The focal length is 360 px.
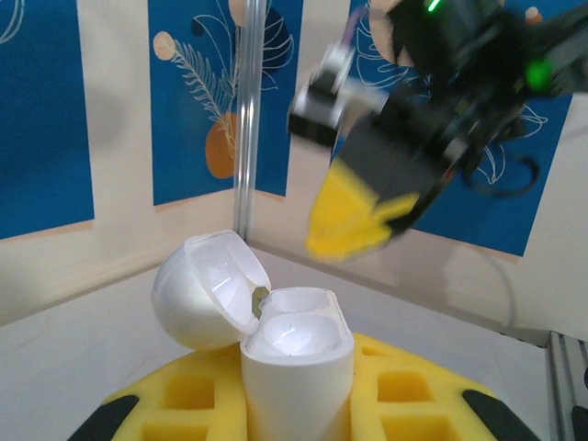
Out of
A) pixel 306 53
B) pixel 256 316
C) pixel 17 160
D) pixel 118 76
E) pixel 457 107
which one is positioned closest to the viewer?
pixel 256 316

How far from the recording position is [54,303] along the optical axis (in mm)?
612

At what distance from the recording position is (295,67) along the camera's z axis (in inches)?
32.54

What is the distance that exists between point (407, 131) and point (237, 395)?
191 millimetres

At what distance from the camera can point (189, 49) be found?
0.728m

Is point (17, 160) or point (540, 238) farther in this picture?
point (540, 238)

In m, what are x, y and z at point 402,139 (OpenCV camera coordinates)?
(0.065, -0.049, 0.217)

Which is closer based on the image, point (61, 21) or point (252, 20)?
point (61, 21)

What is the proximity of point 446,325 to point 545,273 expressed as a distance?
20.3cm

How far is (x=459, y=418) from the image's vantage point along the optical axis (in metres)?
0.054

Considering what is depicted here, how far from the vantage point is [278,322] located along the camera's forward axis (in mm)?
67

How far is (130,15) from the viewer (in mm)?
608

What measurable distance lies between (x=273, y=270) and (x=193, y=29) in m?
0.524

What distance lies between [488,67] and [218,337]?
0.290 metres

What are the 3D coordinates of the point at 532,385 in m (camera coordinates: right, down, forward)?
(0.344, 0.239, 0.517)

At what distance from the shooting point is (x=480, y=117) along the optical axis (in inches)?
9.80

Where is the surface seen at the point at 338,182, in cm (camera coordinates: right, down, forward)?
(2.4, -2.1, 20.0)

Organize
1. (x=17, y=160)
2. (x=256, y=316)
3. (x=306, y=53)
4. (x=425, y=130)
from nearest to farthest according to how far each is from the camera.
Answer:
1. (x=256, y=316)
2. (x=425, y=130)
3. (x=17, y=160)
4. (x=306, y=53)

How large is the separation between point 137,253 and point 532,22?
2.356ft

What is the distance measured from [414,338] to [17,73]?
71.5cm

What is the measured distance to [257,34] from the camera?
84.6 centimetres

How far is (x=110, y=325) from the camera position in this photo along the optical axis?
0.557 m

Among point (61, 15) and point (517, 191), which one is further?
point (517, 191)
